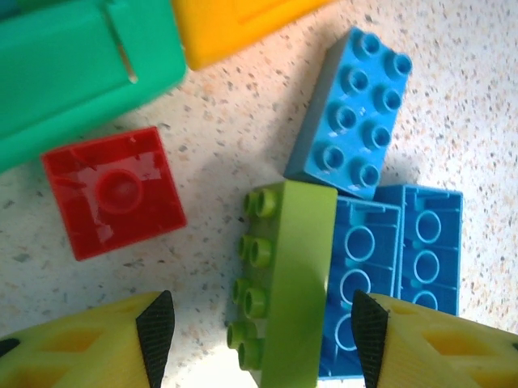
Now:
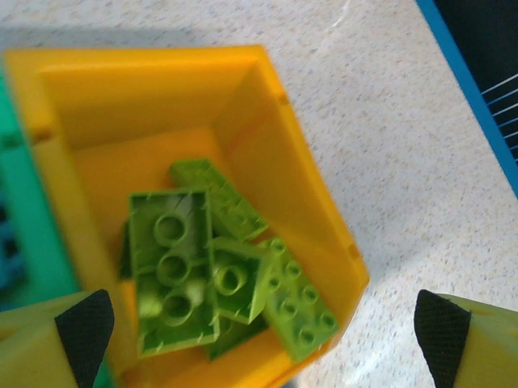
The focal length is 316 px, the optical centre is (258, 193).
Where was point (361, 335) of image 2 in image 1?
[461, 6]
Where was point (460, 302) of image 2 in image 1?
on the gripper
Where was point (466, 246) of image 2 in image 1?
out of view
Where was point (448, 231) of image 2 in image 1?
out of view
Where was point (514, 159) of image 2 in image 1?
out of view
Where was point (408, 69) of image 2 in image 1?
out of view
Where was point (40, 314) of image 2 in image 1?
on the gripper
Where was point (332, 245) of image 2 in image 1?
out of view
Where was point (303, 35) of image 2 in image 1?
out of view
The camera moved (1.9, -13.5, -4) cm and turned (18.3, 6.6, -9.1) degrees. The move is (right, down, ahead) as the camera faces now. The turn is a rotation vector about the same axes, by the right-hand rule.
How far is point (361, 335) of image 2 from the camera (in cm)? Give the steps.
Same point in image 1: (461, 6)
Lens distortion: small
With the camera's turn undone = (461, 6) rotated by (-18.3, -6.6, 9.1) degrees = (410, 156)
Shift in y = 156 − 335 = -179 px
Pixels from centre = 156 − 193 = -37 px
Depth = (focal length × move down − pixels from centre × move ahead) / shift = (316 × (-13.5) − (-37) × (-4)) / (-179) = (-4266 − 148) / (-179) = -4414 / (-179) = 24.7 cm
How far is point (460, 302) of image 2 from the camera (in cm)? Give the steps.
Same point in image 1: it moves with the camera, so can't triangulate
Depth ≈ 8.1 cm
